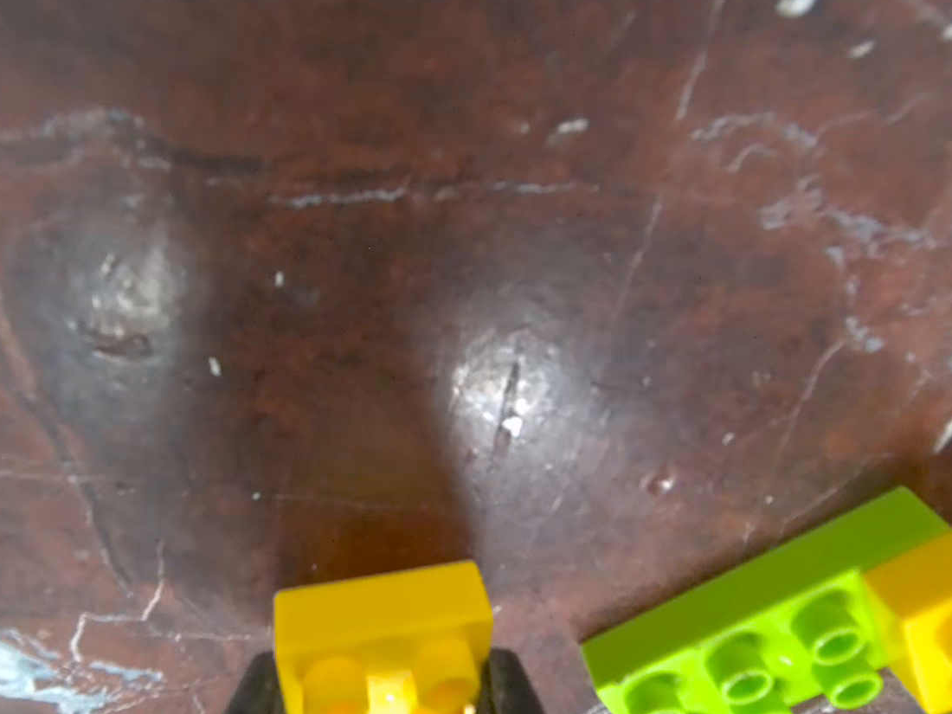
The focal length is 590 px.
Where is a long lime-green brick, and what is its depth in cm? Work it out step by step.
Location: (755, 599)
Opposite edges: (749, 561), (815, 695)
Size in pixels = √((815 - 749)² + (695 - 561)²) = 149 px
True size ≈ 2.6 cm
Distance = focal length · true size / size in pixels = 590 · 2.6 / 149 = 10.3 cm
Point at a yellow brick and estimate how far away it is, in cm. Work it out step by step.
Location: (381, 642)
Opposite edges: (282, 693), (484, 661)
Size in pixels = √((484 - 282)² + (693 - 661)²) = 205 px
True size ≈ 3.0 cm
Distance = focal length · true size / size in pixels = 590 · 3.0 / 205 = 8.6 cm
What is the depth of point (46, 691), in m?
0.110
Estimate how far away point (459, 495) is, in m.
0.095
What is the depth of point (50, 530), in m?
0.092
